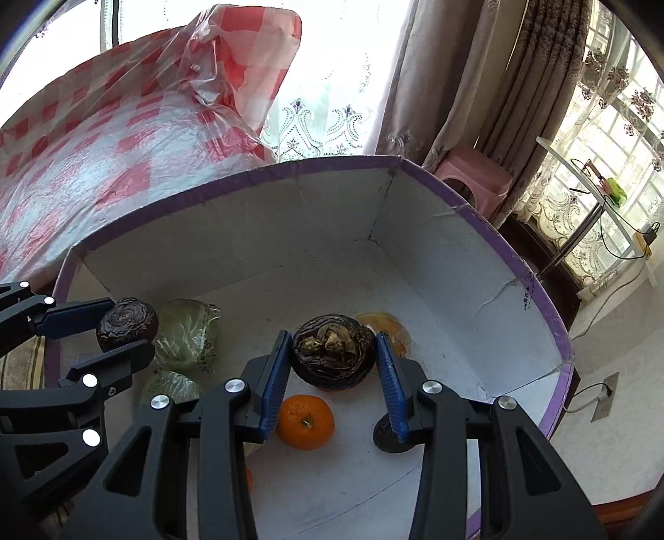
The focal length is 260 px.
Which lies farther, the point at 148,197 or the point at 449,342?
the point at 449,342

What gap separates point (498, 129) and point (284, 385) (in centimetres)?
142.4

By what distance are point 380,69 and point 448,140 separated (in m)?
0.374

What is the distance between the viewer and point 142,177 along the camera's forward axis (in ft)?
0.533

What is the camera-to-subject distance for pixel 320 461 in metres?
0.163

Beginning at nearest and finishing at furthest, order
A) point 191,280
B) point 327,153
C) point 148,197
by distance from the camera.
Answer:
point 148,197 < point 191,280 < point 327,153

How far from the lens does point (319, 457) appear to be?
165mm

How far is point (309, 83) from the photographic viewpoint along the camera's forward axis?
0.752m

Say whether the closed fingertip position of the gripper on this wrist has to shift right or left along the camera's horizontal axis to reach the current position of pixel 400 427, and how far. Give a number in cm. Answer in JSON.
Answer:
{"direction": "right", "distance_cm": 1.9}

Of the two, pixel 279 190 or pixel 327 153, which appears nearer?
pixel 279 190

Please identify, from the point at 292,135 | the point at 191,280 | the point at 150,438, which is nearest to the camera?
the point at 150,438

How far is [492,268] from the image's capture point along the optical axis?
18.8 centimetres

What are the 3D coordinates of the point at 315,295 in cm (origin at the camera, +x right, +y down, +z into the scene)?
(-1.8, 1.9, 25.2)

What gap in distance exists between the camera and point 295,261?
0.271m

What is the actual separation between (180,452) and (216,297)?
0.192 meters

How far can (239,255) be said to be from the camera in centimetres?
22.4

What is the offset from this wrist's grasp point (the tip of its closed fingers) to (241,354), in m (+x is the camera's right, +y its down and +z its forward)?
(-0.081, 0.032, 0.077)

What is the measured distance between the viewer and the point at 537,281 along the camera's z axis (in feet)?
0.506

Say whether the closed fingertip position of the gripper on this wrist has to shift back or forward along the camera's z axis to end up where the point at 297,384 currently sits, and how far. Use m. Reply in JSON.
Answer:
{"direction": "forward", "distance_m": 0.070}

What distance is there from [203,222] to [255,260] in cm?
7.3

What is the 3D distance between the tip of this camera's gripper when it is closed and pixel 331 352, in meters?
0.027

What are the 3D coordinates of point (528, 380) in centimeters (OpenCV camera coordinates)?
(16.9, 9.0, 15.9)

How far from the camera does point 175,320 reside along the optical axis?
0.560ft

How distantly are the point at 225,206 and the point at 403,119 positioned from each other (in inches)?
34.82

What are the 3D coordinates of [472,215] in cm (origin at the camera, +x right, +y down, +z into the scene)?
(11.9, -5.1, 19.1)

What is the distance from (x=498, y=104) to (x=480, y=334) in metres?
1.285
